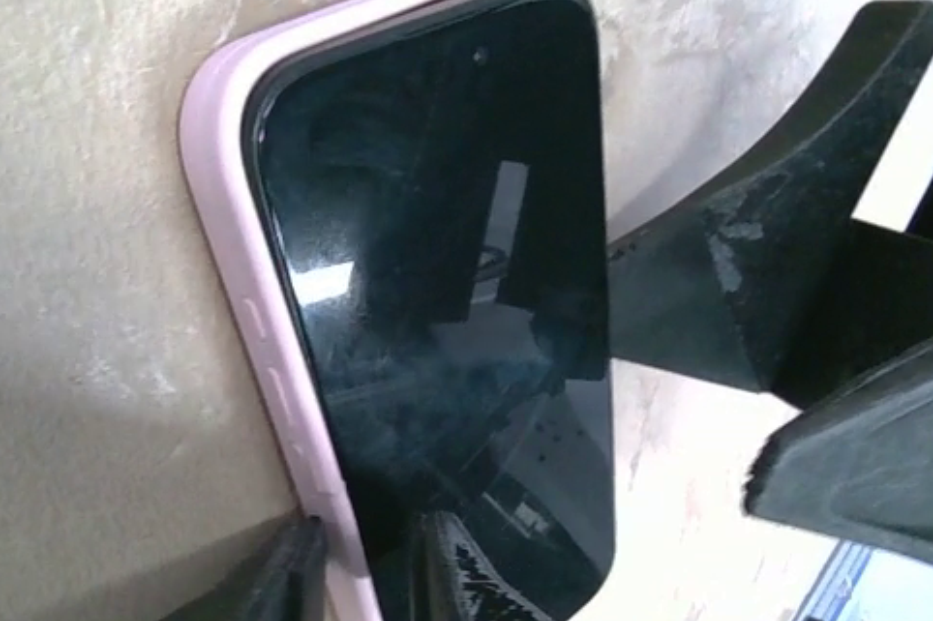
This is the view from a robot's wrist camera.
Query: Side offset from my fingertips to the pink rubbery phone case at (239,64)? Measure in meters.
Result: Left by 0.016m
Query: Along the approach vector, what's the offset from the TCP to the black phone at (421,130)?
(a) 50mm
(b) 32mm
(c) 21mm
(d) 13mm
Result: b
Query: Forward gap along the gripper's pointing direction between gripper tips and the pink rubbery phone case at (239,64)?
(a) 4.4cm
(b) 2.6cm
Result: b
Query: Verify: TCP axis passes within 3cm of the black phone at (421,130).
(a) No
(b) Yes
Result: a
